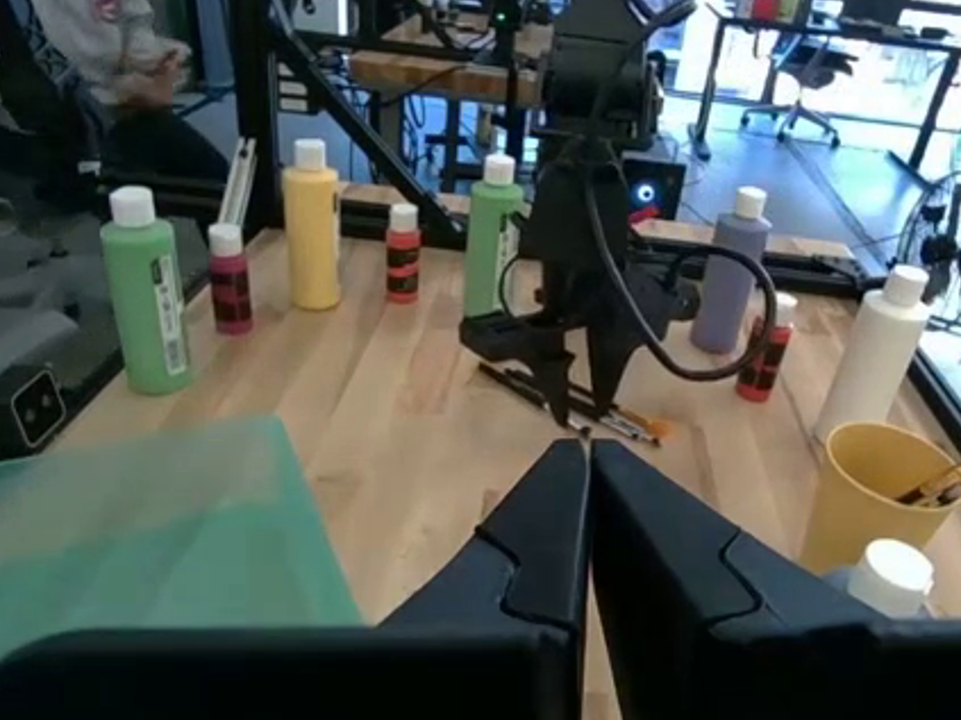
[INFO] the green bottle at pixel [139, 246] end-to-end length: 17 cm
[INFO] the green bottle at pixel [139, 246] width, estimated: 5 cm
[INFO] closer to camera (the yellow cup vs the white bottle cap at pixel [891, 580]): the white bottle cap
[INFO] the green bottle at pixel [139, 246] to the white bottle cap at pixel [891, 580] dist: 52 cm
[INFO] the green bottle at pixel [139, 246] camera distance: 53 cm
